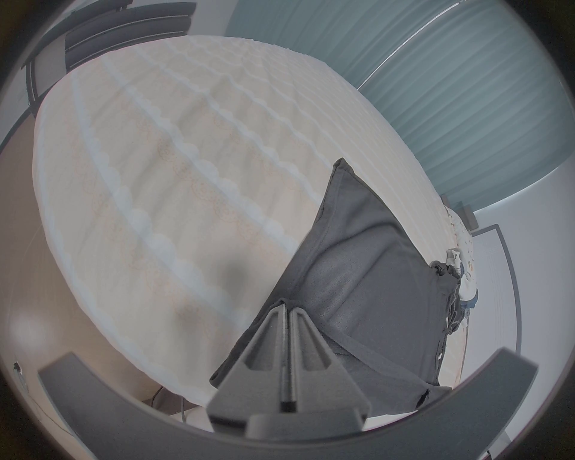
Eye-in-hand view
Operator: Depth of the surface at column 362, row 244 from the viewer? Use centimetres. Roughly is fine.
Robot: 19 centimetres
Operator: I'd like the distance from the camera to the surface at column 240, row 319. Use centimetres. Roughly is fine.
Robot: 11 centimetres
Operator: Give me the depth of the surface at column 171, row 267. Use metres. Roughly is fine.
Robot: 0.10 metres
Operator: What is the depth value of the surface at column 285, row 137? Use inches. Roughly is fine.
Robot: 8 inches
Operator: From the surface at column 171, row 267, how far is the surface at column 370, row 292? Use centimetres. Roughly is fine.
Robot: 21 centimetres
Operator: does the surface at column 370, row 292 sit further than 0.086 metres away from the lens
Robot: yep
